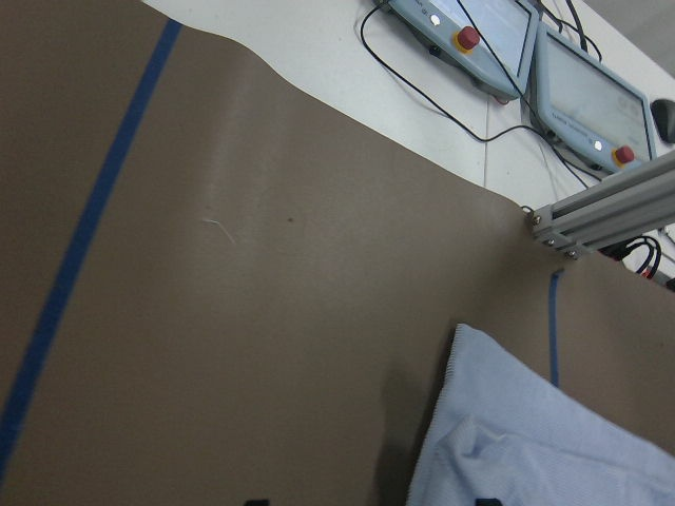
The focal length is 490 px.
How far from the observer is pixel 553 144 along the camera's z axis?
2.498 ft

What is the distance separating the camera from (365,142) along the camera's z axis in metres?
0.417

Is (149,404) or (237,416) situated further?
(237,416)

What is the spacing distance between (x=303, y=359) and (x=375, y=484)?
0.313 ft

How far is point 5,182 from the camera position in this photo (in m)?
0.270

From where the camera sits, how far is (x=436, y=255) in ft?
1.377

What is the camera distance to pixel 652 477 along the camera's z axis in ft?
1.521

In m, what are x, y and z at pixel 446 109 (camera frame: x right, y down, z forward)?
(0.146, -0.198, 0.660)

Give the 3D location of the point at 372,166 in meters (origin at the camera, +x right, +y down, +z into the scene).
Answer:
(0.029, -0.076, 0.414)

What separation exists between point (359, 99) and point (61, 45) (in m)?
0.342

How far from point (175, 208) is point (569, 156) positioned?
0.669 meters

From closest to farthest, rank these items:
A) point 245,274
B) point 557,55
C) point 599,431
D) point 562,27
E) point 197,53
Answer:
point 245,274
point 197,53
point 599,431
point 557,55
point 562,27

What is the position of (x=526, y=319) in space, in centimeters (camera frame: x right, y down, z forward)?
(17.4, 5.9, 45.2)

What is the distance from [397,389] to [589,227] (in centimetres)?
25.0

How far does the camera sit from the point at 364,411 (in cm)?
33.8

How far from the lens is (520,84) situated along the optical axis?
71.2 centimetres

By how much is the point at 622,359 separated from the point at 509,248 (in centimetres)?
17.9

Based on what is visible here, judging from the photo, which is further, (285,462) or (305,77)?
(305,77)

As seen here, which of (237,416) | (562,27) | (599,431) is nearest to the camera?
(237,416)

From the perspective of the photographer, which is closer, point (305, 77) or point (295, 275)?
point (295, 275)

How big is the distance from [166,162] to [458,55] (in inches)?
19.16

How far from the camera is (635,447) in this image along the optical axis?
18.40 inches

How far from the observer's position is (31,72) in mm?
294
